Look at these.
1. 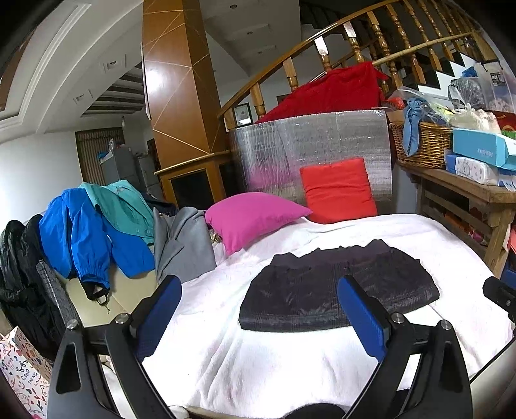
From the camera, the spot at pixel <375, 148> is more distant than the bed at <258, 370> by 66 cm.
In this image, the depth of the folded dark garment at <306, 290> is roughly 47 cm.
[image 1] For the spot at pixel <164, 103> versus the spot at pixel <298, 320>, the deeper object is the spot at pixel <164, 103>.
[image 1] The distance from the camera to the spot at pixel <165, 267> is 73 cm.
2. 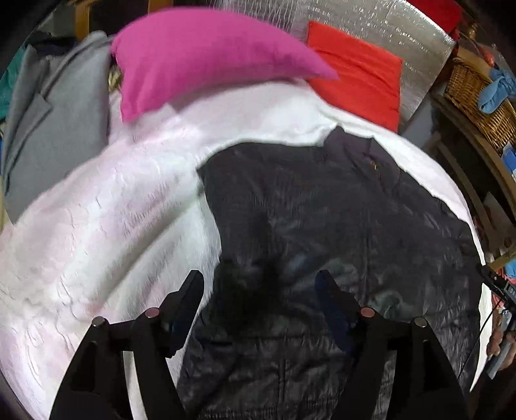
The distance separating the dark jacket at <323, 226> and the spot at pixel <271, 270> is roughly 6 cm.
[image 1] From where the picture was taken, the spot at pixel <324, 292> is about 44 cm away.
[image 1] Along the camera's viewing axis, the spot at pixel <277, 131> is 111 cm out.
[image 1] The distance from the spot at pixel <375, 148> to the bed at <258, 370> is 124 cm.
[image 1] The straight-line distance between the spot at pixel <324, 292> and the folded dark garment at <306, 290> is 5 cm.
